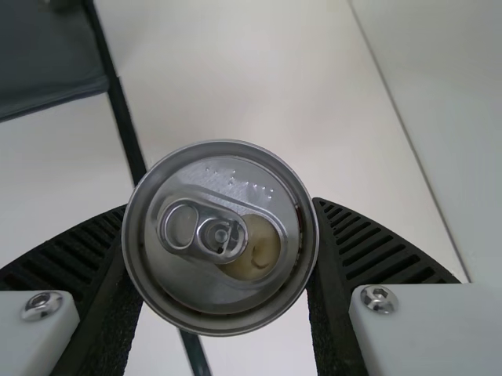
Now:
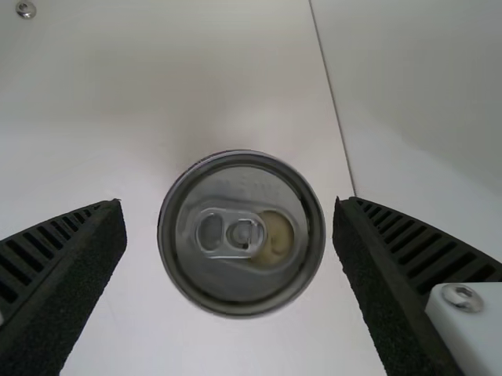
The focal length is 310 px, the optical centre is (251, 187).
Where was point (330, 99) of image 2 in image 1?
[355, 24]
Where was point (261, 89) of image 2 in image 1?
[308, 22]
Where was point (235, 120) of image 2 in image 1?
[294, 42]
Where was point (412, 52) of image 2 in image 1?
out of view
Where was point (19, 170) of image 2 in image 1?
[163, 83]
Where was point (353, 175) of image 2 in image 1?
[379, 71]
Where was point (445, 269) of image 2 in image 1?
on the gripper
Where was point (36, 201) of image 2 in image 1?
[174, 101]
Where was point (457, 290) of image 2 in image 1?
on the gripper
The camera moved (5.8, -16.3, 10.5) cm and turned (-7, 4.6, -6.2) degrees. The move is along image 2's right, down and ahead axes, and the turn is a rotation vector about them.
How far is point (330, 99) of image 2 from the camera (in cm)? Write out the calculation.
In image 1: (355, 24)
Lens distortion: small
Corrected for the turn = (355, 24) rotated by (7, -4.6, 6.2) degrees = (354, -11)
Disparity in y = -11 - 99 = -110 px
Pixels from centre = -11 - 187 = -198 px
Depth = (focal length · move down - pixels from centre · move ahead) / disparity = (310 · (-16.3) - (-198) · 10.5) / (-110) = (-5053 - (-2079)) / (-110) = -2974 / (-110) = 27.0 cm
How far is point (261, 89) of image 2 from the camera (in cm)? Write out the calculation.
In image 1: (308, 22)
Lens distortion: small
Corrected for the turn = (308, 22) rotated by (7, -4.6, 6.2) degrees = (307, -21)
Disparity in y = -21 - 89 = -110 px
Pixels from centre = -21 - 187 = -208 px
Depth = (focal length · move down - pixels from centre · move ahead) / disparity = (310 · (-16.3) - (-208) · 10.5) / (-110) = (-5053 - (-2184)) / (-110) = -2869 / (-110) = 26.1 cm
